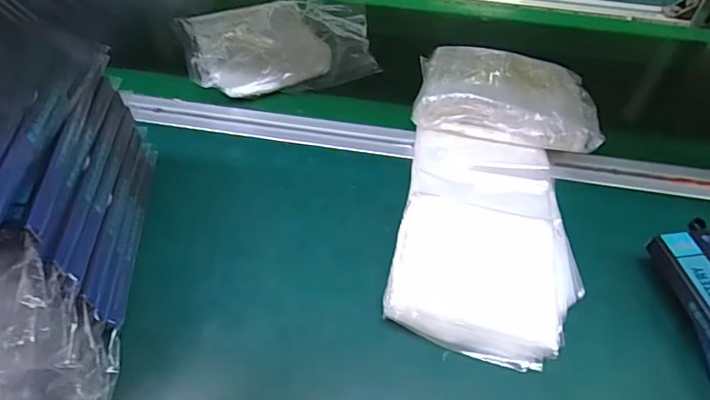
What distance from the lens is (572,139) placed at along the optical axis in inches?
17.13

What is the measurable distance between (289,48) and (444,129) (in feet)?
0.654

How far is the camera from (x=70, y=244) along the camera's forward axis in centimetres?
30.0

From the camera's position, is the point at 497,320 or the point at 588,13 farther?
the point at 588,13

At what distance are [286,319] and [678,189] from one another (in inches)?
15.72

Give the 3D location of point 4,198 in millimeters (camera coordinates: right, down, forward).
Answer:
(-180, -1, 241)

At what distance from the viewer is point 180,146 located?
1.497ft

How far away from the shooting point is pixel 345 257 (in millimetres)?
384

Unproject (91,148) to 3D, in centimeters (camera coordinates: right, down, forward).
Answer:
(-19.0, -3.7, 33.8)

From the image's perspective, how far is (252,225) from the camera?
1.328 ft

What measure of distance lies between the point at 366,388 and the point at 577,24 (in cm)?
60.6

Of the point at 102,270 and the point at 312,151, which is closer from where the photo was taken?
the point at 102,270

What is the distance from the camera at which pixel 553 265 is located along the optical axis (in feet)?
1.226

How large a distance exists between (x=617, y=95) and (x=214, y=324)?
714mm

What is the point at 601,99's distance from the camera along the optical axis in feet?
2.433

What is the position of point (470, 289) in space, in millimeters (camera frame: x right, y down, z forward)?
(91, 71, 365)

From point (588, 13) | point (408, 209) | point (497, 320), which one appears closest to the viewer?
point (497, 320)

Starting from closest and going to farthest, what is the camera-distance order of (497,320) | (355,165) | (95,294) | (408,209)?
1. (95,294)
2. (497,320)
3. (408,209)
4. (355,165)

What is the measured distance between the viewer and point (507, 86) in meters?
0.461

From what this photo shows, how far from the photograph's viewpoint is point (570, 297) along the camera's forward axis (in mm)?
357

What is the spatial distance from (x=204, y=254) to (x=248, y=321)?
70mm

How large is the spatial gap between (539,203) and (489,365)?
0.156 m
